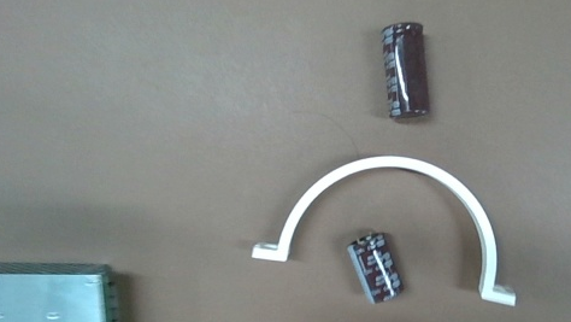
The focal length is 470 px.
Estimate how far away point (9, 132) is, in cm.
35.6
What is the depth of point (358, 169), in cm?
34.2
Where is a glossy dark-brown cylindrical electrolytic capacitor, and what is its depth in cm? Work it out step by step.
Location: (404, 39)
Opposite edges: (401, 23), (410, 117)
Span in the image = sqrt((410 - 401)**2 + (117 - 23)**2) = 94 px
True span ~ 6.4 cm
Depth = focal length * true span / span in the image = 470 * 6.4 / 94 = 32.0 cm
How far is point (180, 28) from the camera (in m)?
0.34
